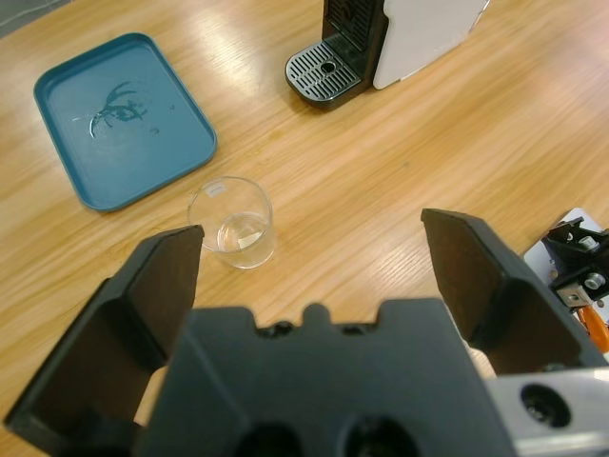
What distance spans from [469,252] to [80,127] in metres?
0.458

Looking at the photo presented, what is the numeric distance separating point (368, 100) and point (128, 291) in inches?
15.45

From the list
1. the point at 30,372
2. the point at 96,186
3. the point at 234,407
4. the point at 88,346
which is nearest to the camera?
the point at 234,407

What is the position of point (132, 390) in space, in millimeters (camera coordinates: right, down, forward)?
(-49, 40, 78)

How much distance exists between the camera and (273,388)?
45mm

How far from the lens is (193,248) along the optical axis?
111mm

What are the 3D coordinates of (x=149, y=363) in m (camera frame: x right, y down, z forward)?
(-0.048, 0.035, 0.084)

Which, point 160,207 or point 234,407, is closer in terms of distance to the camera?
point 234,407

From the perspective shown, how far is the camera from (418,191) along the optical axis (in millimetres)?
346

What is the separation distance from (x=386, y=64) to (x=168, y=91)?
28.1 centimetres

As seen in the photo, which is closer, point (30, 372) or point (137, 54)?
point (30, 372)

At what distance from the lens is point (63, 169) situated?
13.27 inches

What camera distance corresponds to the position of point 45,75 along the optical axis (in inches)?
14.15

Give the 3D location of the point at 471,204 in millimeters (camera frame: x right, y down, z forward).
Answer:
(195, -52, 344)

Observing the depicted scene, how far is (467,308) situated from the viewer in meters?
0.087

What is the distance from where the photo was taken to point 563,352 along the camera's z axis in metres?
0.060

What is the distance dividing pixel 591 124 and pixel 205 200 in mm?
523

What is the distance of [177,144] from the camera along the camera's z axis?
35.1 centimetres

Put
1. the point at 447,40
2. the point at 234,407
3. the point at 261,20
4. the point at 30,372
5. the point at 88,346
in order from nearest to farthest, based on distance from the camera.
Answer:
the point at 234,407
the point at 88,346
the point at 30,372
the point at 447,40
the point at 261,20

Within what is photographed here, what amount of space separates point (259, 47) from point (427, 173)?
294 mm

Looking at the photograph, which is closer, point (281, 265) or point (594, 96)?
point (281, 265)

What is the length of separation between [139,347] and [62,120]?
42.8cm

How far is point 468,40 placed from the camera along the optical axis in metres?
0.415
